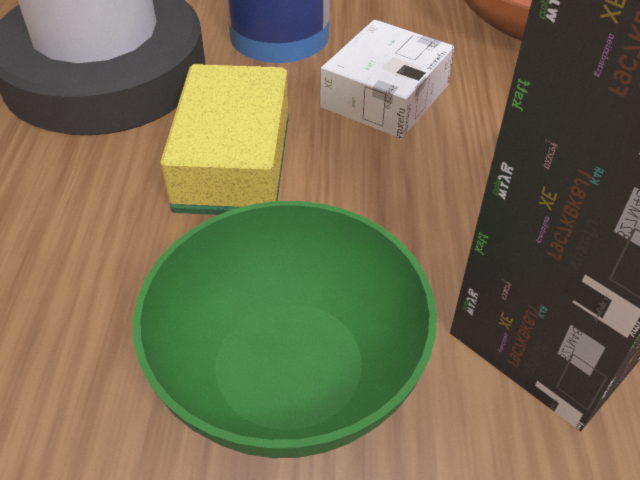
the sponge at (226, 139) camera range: 358 mm
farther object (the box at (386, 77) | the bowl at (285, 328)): the box
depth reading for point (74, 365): 310 mm
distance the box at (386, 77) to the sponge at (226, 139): 108 mm
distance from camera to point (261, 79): 393 mm
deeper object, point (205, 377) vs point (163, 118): point (163, 118)
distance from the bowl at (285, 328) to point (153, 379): 80 mm
